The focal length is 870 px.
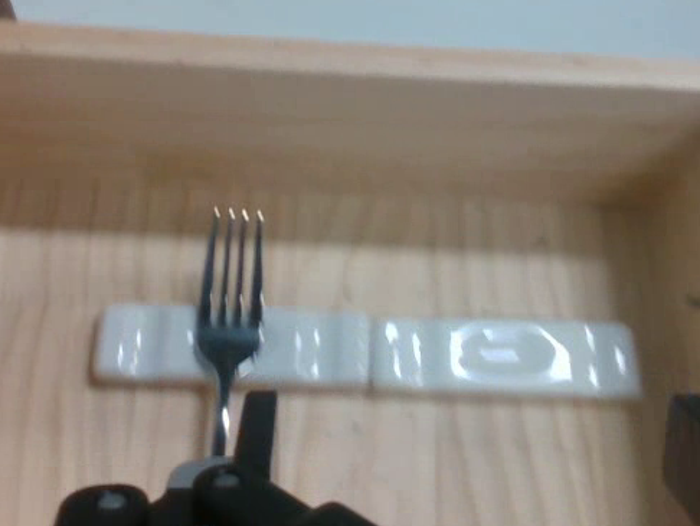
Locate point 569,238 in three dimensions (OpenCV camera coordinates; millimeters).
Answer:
(102, -11, 412)

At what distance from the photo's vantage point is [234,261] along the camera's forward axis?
387 mm

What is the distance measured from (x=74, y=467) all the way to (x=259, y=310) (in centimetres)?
9.7

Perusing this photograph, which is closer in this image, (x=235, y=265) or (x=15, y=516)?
(x=15, y=516)

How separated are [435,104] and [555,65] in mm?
48

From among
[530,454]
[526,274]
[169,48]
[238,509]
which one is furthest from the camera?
[526,274]

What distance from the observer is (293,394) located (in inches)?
14.42

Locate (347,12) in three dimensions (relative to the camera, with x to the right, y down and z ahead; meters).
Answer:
(-0.001, -0.136, 0.471)

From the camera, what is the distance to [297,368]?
1.186 feet

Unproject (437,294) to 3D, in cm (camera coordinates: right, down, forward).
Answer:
(3.9, 1.4, 39.3)

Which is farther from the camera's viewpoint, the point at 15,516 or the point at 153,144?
the point at 153,144

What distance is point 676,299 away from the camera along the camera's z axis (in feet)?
1.263

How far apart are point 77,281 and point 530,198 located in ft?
0.695

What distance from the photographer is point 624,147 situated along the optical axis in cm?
37.7

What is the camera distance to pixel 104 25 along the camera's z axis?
45.3cm

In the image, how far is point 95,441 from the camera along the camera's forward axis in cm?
35.1

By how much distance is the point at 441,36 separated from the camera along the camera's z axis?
1.538 feet

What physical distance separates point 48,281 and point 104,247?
28mm

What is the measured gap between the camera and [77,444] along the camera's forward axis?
35.0 cm

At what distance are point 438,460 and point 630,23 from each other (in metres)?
0.271

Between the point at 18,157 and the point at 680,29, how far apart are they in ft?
1.155

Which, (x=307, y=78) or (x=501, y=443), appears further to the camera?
(x=501, y=443)

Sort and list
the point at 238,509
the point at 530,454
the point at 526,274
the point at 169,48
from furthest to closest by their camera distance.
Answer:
the point at 526,274
the point at 530,454
the point at 169,48
the point at 238,509
